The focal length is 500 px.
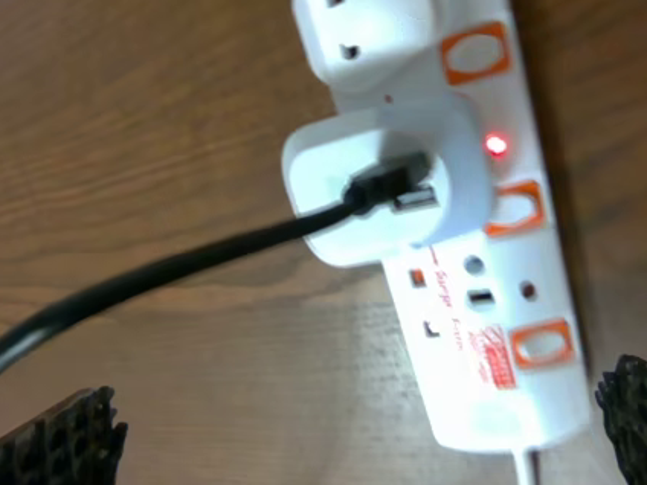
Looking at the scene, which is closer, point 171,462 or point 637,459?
point 637,459

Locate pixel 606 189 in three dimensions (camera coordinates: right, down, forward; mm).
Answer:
(104, -19, 177)

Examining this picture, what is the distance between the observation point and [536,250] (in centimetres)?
17.4

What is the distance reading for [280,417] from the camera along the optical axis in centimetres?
28.8

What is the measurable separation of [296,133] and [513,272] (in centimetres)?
9.2

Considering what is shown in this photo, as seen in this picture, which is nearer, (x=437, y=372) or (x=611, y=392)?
(x=611, y=392)

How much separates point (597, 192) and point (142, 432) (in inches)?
12.64

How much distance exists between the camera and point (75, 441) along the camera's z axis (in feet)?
0.29

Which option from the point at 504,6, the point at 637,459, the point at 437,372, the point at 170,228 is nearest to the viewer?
the point at 637,459

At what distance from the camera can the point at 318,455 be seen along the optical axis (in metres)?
0.29

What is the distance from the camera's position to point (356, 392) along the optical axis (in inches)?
10.18

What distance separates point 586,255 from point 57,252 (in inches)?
11.88

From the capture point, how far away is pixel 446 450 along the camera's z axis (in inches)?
9.76

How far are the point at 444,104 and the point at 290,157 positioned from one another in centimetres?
5.2

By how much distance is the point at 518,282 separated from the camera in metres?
0.18

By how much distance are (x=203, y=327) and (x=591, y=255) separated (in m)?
0.20

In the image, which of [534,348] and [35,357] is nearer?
[534,348]

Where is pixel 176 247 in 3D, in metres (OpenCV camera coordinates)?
(-0.081, 0.003, 0.276)

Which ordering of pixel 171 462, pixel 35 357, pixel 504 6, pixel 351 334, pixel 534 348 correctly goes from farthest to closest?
pixel 35 357 > pixel 171 462 > pixel 351 334 > pixel 534 348 > pixel 504 6

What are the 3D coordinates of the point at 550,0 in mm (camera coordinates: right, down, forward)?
(78, -83, 165)

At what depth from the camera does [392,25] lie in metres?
0.16

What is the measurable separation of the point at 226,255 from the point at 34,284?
30.9 cm

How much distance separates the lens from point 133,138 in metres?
0.26
